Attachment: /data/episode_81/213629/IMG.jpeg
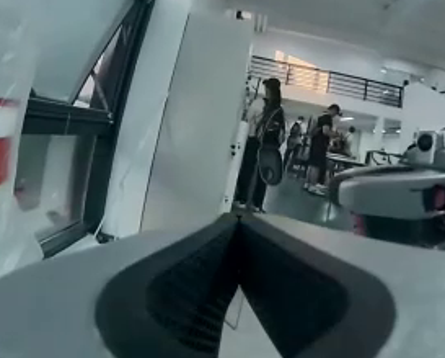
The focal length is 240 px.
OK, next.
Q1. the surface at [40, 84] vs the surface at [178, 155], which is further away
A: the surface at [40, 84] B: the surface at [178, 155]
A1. B

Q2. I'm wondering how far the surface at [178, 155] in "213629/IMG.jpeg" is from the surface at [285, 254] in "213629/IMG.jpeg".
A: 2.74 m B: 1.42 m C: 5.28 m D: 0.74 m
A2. B

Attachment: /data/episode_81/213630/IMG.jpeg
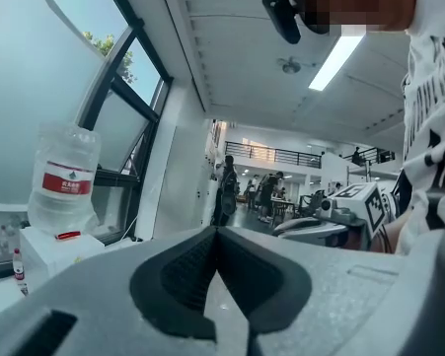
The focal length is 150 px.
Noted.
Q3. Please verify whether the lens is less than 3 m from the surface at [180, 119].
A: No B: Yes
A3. B

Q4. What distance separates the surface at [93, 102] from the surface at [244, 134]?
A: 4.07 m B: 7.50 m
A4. A

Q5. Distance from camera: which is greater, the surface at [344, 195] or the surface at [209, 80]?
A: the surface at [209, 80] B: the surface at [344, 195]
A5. A

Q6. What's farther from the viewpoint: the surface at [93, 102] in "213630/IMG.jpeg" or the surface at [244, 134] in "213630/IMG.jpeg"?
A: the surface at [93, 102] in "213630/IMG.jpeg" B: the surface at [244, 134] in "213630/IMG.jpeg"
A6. B

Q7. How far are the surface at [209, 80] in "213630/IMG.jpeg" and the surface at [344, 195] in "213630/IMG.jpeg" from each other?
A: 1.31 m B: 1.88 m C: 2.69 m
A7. C

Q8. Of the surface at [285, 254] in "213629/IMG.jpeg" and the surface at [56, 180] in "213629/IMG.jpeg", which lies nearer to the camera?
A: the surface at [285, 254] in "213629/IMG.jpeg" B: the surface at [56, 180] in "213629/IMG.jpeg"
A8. A

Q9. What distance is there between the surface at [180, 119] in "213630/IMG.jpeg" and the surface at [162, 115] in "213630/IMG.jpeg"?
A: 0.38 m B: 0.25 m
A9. B

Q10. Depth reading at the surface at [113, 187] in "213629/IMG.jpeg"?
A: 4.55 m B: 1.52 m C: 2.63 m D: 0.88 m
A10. B

